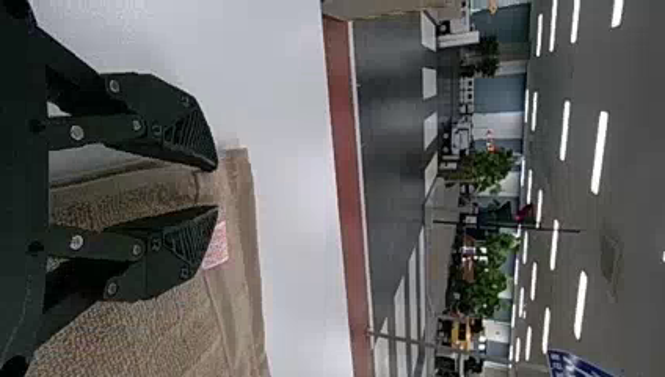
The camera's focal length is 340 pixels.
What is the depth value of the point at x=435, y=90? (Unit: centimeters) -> 730.4 cm
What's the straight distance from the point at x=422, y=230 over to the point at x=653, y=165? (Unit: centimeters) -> 339.7 cm
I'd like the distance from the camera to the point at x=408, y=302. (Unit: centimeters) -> 518.8 cm
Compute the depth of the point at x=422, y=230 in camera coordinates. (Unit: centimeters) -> 630.7 cm
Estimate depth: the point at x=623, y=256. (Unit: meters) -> 4.178 m
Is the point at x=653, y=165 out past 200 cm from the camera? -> yep
